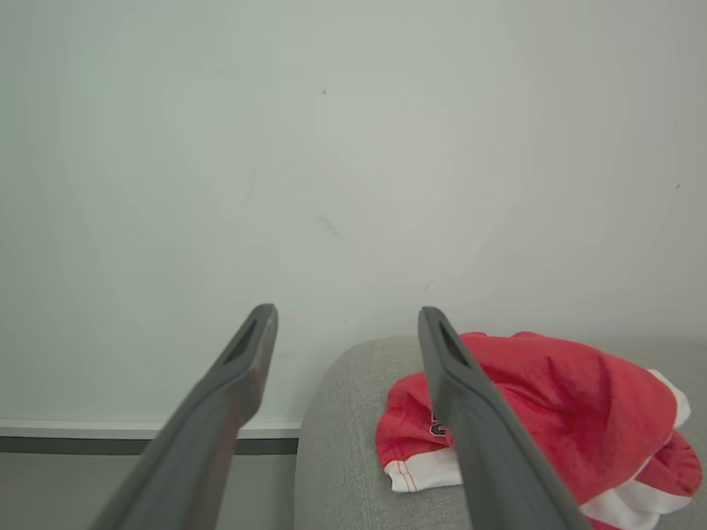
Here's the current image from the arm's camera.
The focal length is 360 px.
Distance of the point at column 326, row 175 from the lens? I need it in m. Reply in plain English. The camera sees the point at column 326, row 175 at a depth of 0.478 m.
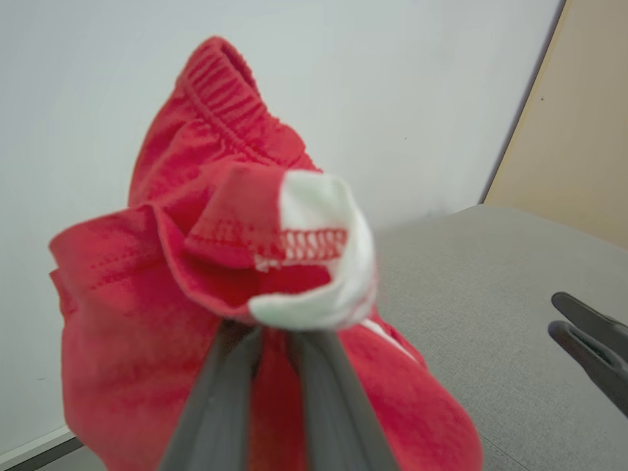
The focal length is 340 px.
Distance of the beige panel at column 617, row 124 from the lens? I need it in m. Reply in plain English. The camera sees the beige panel at column 617, row 124 at a depth of 1.323 m.
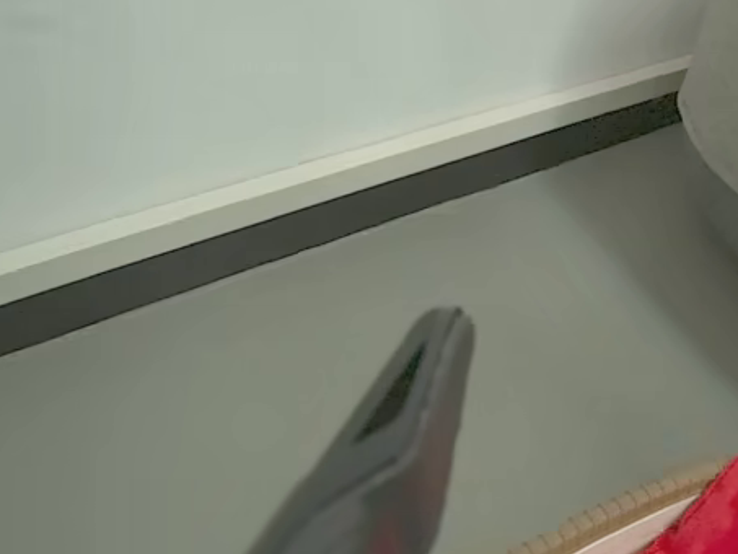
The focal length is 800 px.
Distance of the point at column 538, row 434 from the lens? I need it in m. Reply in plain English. The camera sees the point at column 538, row 434 at a depth of 0.488 m.
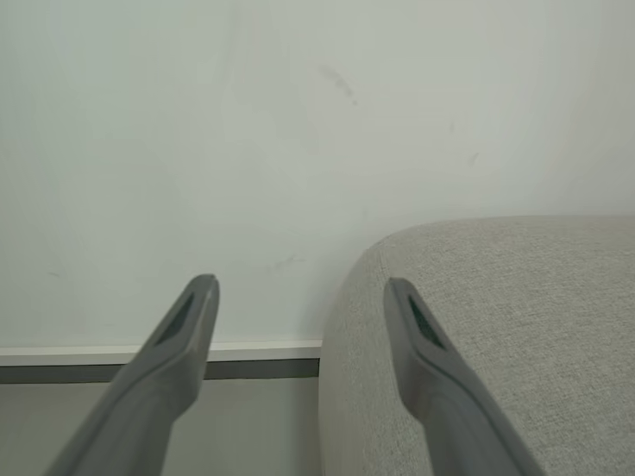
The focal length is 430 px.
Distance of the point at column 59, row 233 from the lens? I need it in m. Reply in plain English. The camera sees the point at column 59, row 233 at a depth of 0.498 m.
